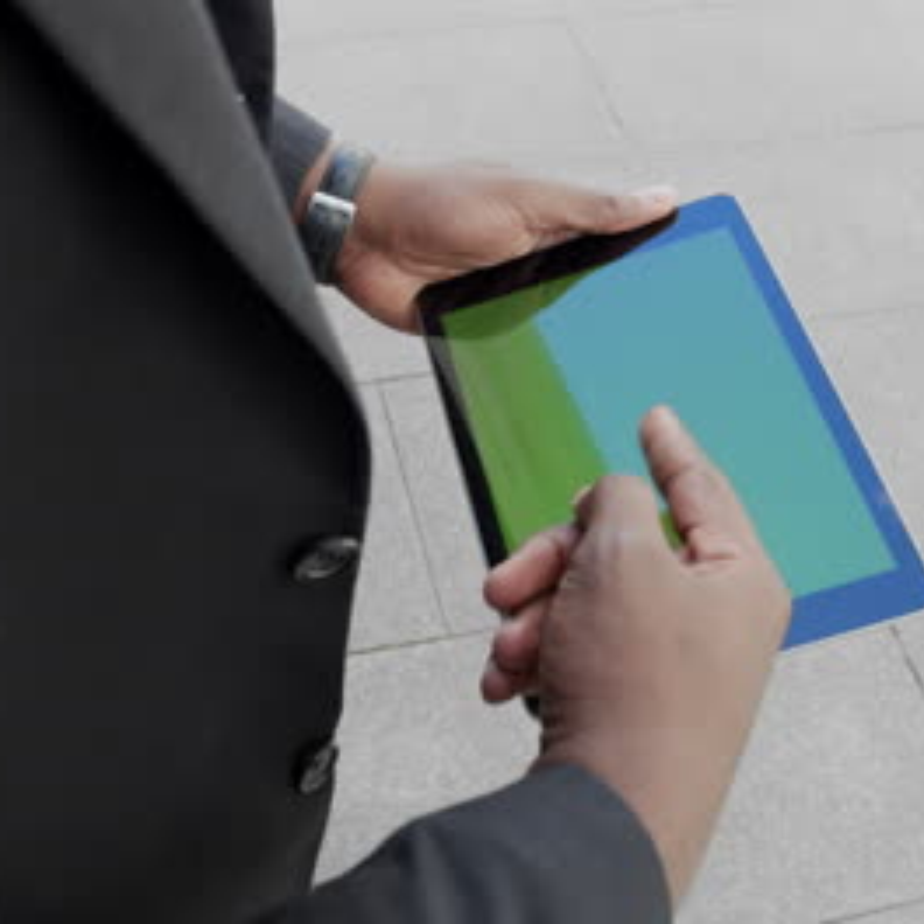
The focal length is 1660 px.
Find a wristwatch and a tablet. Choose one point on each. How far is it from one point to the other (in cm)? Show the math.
Wristwatch: pixel (334, 211), depth: about 82.0 cm
Tablet: pixel (691, 358), depth: about 76.3 cm
Difference across the image: about 18.2 cm
Depth difference = 82.0 - 76.3 = 5.7 cm
Straight-line distance = sqrt(difference across the image^2 + depth difference^2) = sqrt(18.2^2 + 5.7^2) = 19.1 cm
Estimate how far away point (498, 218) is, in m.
0.811
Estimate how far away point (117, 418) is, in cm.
53.7
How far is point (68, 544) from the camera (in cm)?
55.4
